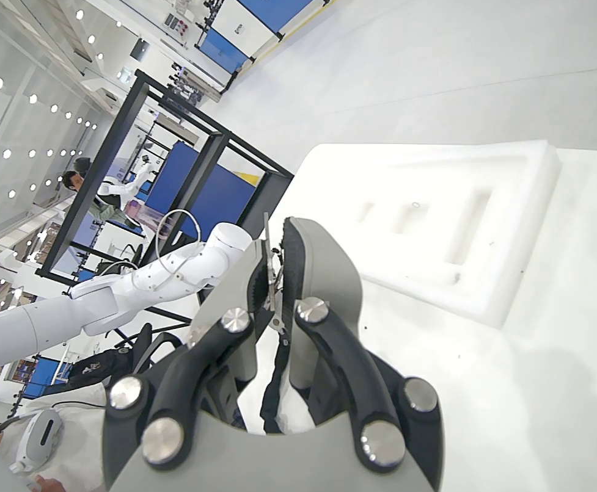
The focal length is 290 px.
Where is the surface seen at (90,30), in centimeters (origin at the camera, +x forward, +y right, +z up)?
(485.4, -390.2, 403.4)

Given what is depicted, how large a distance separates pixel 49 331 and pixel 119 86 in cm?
666.1

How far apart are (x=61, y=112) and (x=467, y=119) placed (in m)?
6.970

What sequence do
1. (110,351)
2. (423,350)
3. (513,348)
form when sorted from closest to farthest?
(513,348) → (423,350) → (110,351)

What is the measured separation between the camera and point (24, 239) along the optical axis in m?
4.983

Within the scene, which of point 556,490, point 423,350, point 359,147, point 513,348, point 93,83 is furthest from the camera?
point 93,83

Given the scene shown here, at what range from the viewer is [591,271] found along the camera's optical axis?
0.866 feet

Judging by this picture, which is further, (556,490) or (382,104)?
(382,104)

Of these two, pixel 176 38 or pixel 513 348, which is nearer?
pixel 513 348

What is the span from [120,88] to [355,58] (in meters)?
5.266

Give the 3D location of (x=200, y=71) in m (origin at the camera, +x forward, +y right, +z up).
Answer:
(5.038, -1.820, 3.195)

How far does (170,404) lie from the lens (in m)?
0.063

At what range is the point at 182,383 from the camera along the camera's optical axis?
6.8 centimetres

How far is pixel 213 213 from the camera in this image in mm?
2334

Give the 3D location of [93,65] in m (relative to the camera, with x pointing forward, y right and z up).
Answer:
(5.165, -4.023, 3.543)

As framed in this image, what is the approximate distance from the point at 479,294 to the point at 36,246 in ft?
23.110

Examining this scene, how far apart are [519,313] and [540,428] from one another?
0.346ft

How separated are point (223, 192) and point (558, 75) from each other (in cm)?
207.9

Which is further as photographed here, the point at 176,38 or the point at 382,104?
the point at 176,38

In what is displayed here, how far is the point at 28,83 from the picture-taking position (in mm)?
4414

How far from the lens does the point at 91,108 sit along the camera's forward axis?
5.468 meters

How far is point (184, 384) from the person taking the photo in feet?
0.224

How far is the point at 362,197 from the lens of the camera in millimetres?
515
